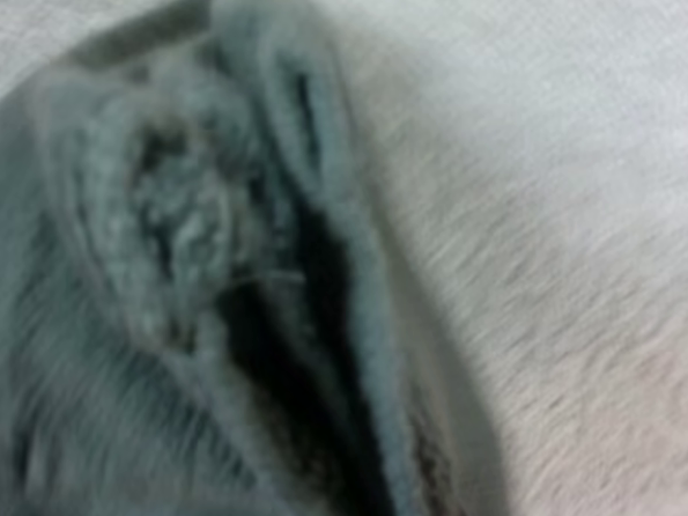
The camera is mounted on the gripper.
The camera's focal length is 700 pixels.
Q: What distance is the point at [488, 316] from the camera at? A rough figure will do.
A: 22 cm
Q: How far is the point at [594, 74] to the point at [453, 206]? A rough figure will do.
A: 5 cm
Q: Please report the distance between the lens and the point at [464, 207]. A rough figure will do.
A: 20 cm
Q: What is the true 3D distance from the point at [605, 385] to the point at [547, 251]? A rough figure will do.
A: 6 cm
Q: Where along the depth axis is the point at [547, 251], counting from the camera? A rough figure will do.
A: 21 cm
